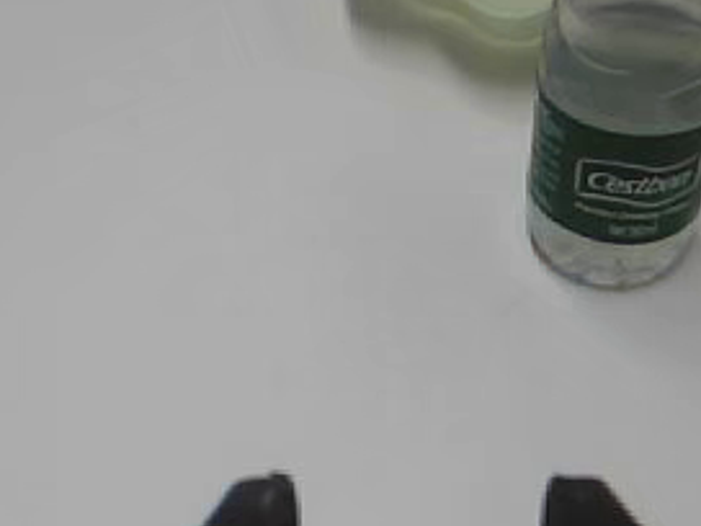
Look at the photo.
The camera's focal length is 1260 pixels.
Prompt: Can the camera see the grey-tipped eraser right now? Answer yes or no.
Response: No.

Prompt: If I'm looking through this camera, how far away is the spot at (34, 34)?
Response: 54.8 centimeters.

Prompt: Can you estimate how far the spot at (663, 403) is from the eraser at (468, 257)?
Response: I don't see any eraser in this image.

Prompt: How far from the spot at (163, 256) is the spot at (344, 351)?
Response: 7.9 centimeters.

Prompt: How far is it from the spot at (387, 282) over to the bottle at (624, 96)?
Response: 11.4 centimeters.

